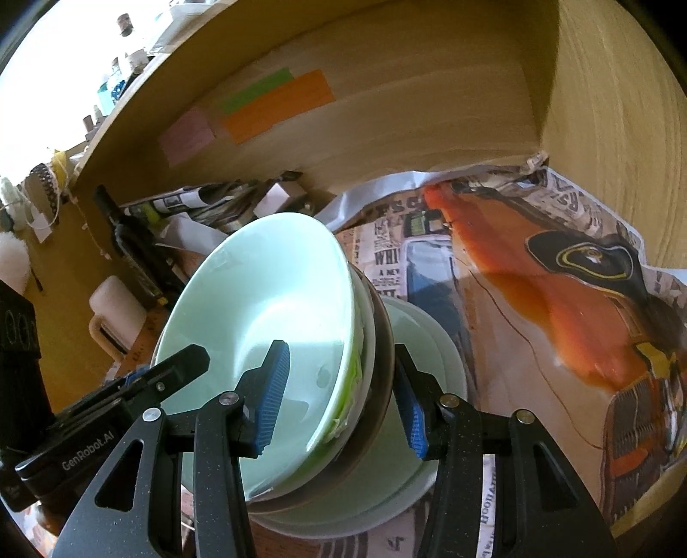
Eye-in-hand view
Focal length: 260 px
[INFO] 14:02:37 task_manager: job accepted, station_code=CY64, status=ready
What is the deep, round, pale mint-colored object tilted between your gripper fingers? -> It is a bowl.
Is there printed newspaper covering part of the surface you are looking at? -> Yes, printed newspaper covers part of the surface.
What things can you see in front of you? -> I can see stacked bowls and plates, printed newspaper, a dark bottle, a pale mug, colored paper notes, a wooden panel and my black gripper fingers.
From the camera's point of view, which is nearer: the brown-rimmed outer bowl at (380, 344) or the pale green round plate at (434, 344)? -> brown-rimmed outer bowl
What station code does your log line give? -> CY64
